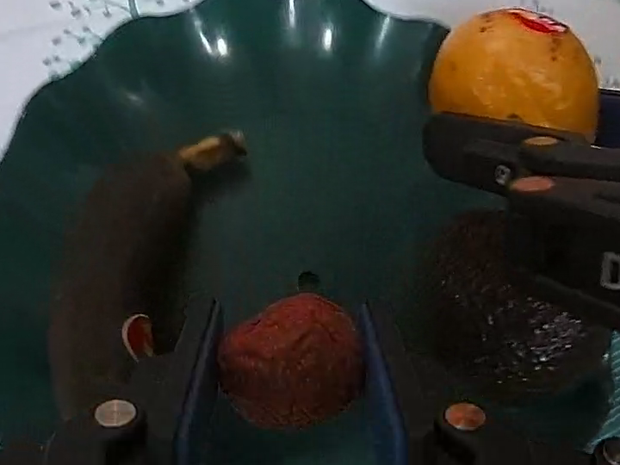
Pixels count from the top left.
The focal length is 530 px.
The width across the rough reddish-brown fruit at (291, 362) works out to 32 mm.
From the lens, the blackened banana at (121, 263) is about 152 mm away.
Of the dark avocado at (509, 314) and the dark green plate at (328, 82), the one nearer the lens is the dark avocado.
